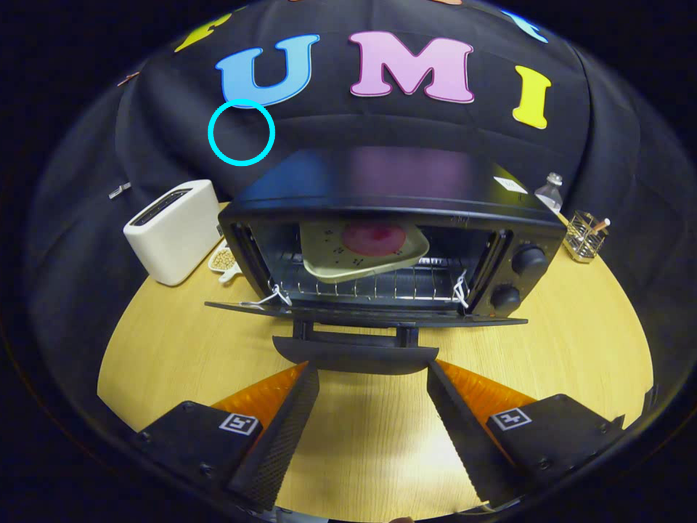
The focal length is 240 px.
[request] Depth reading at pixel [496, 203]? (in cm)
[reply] Roughly 15.5 cm
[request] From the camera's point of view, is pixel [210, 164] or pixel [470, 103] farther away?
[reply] Pixel [210, 164]
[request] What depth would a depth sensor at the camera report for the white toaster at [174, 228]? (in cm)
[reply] Roughly 33.7 cm
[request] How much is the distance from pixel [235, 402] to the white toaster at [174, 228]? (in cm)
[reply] Roughly 38.7 cm
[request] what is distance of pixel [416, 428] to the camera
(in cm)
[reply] Roughly 18.5 cm
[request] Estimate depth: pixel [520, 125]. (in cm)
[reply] Roughly 50.6 cm
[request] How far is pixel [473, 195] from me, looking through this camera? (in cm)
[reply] Roughly 16.5 cm
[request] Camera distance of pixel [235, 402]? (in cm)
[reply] Roughly 8.6 cm
